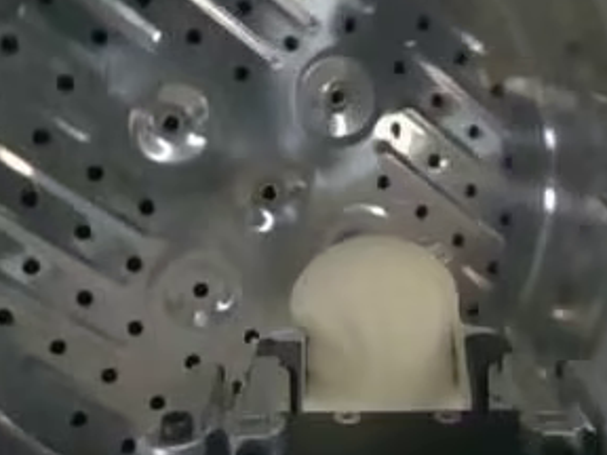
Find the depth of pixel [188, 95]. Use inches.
11.3 in
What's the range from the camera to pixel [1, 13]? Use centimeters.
26.2 cm
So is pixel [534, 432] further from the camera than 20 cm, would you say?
nope
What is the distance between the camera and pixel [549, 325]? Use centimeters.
31.7 cm
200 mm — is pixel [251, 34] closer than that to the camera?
nope
